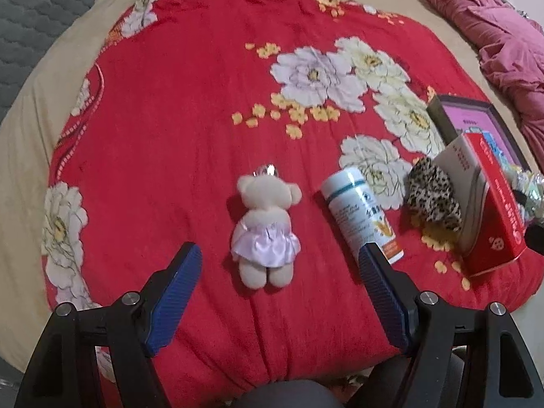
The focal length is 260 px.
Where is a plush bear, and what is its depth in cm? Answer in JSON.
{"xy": [265, 243], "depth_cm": 21.4}
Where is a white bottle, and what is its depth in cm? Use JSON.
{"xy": [362, 222], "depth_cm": 24.0}
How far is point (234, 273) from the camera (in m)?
0.229
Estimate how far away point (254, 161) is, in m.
0.293
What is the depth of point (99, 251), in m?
0.196
